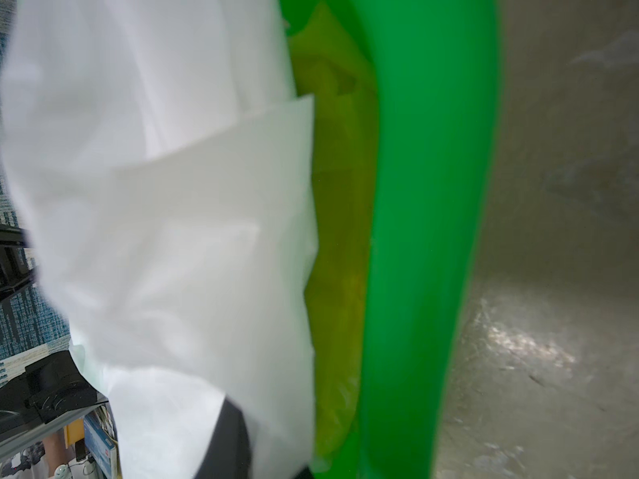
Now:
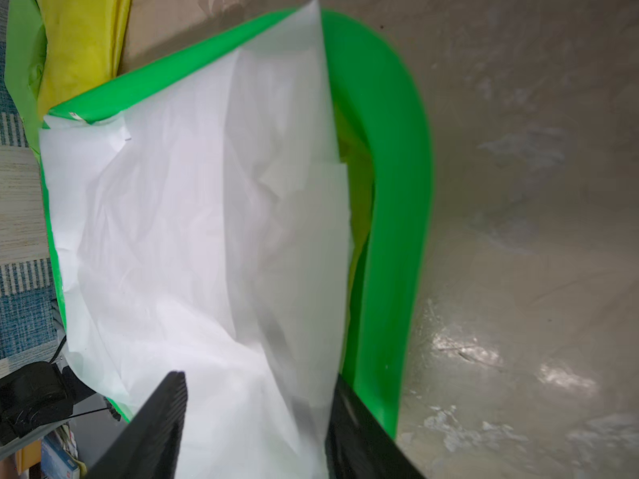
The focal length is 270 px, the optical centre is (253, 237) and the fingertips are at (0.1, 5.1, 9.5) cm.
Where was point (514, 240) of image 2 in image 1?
[631, 208]
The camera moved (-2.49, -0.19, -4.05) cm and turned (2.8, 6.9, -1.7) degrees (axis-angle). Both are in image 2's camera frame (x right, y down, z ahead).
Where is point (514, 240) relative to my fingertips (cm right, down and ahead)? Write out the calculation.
In image 1: (631, 208)
Lens distortion: small
With the camera's turn undone = (631, 208) rotated by (-2.8, -6.9, 1.7) degrees = (548, 234)
Shift in x = 548 - 514 = 34 px
Pixels from centre = 548 - 253 = 295 px
Depth = (focal length * move right - pixels from centre * move ahead) / shift = (270 * (-2.49) - 295 * (-4.05)) / 34 = (-672.3 - (-1194.75)) / 34 = 522.45 / 34 = 15.4 cm
Right of the camera = (x - centre x) * depth / focal length = (514 - 253) * 15.4 / 270 = 14.9 cm
Down from the camera = (y - centre y) * depth / focal length = (240 - 237) * 15.4 / 270 = 0.2 cm
From the fingertips = (right, down, depth) - fingertips = (14.9, 0.2, 15.4) - (0.1, 5.1, 9.5) = (14.8, -4.9, 5.9) cm
If I closed now, would that point be between the fingertips? no
